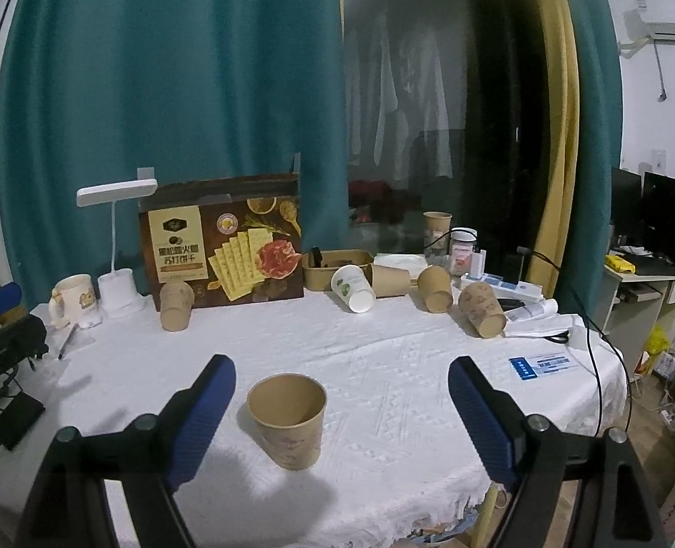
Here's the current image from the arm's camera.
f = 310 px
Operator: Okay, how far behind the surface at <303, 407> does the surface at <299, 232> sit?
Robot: approx. 32.0 centimeters
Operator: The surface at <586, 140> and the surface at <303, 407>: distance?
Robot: approx. 114.5 centimeters
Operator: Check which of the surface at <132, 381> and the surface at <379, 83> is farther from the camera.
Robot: the surface at <379, 83>
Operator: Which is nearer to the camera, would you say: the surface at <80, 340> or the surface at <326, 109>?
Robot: the surface at <80, 340>
